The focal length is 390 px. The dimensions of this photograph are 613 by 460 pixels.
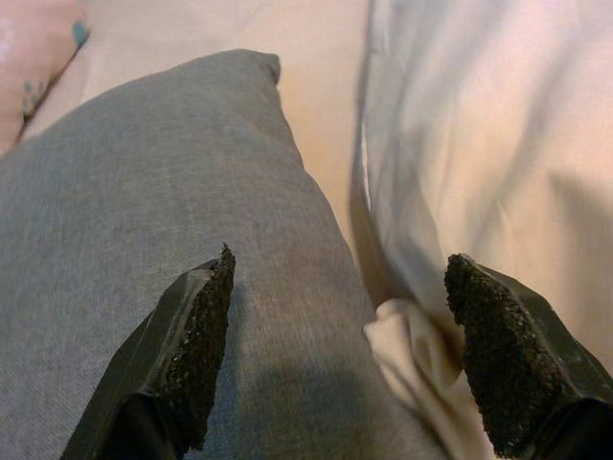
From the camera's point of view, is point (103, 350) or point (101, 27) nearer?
point (103, 350)

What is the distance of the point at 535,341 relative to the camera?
7.5 cm

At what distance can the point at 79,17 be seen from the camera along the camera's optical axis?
24.66 inches

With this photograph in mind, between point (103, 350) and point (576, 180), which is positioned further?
point (103, 350)

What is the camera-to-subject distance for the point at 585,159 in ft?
0.336

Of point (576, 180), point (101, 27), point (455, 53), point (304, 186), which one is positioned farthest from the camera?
point (101, 27)

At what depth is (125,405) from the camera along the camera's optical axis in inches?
2.56

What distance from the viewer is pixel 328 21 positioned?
0.452 metres

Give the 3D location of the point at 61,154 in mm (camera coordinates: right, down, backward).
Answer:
(-135, -39, -218)

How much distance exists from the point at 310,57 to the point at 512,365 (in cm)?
39.6

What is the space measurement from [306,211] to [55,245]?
11.4 cm

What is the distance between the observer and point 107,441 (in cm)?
6.1

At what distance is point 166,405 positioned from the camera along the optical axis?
6.8 centimetres

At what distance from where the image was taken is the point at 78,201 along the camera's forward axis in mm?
187

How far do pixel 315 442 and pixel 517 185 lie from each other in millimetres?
98

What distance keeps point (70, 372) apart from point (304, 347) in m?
0.082

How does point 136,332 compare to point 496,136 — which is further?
point 496,136

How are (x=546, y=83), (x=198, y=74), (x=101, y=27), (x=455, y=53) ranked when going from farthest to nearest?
1. (x=101, y=27)
2. (x=198, y=74)
3. (x=455, y=53)
4. (x=546, y=83)

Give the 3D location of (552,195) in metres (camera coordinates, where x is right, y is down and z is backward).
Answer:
(0.068, -0.008, -0.105)

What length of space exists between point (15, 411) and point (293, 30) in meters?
0.448

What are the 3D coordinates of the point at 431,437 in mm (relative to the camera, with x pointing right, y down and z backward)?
(43, 71, -128)

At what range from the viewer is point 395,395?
13.8cm

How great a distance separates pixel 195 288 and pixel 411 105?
12.9 centimetres
